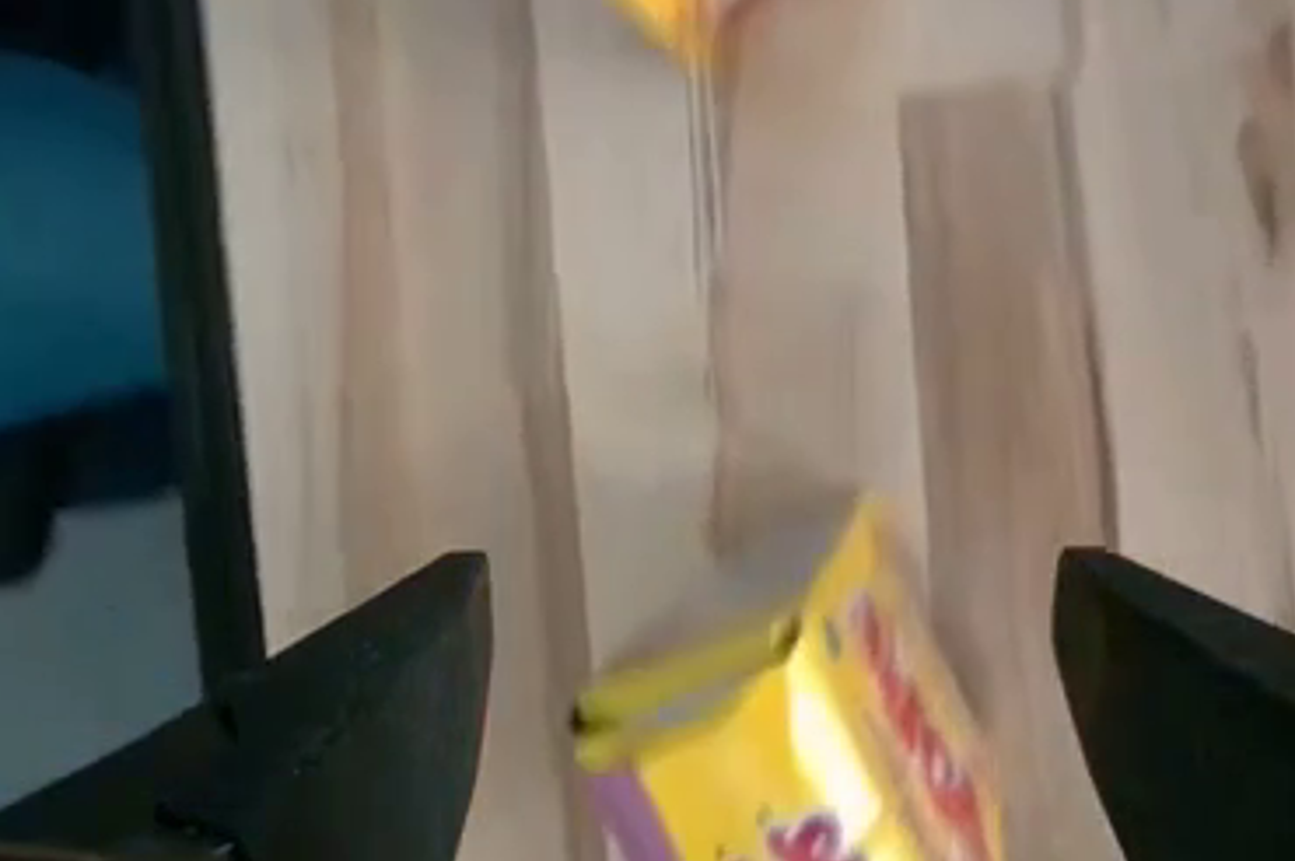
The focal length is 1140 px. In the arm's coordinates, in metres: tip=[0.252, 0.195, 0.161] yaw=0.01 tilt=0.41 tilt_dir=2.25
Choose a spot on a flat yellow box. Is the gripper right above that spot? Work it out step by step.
Flat yellow box: at (841, 803)
Where the gripper would land: (910, 446)
Gap right in the picture ≈ -0.001 m
Gap up in the picture ≈ -0.040 m
Picture right, in the arm's axes = (cos(yaw), sin(yaw)) = (cos(0.01), sin(0.01)) = (1.000, 0.010)
Picture up, in the arm's axes = (-sin(yaw), cos(yaw)) = (-0.010, 1.000)
Move = gap right · picture right + gap up · picture up = -0.001 · (1.000, 0.010) + (-0.040) · (-0.010, 1.000) = (-0.001, -0.040) m
Goal = tip + move = (0.252, 0.195) + (-0.001, -0.040) = (0.251, 0.155) m
Distance to move = √((-0.001)² + (-0.040)²) = 0.040 m
Lined up (within 0.02 m)? 0.040 ≥ 0.02, so no
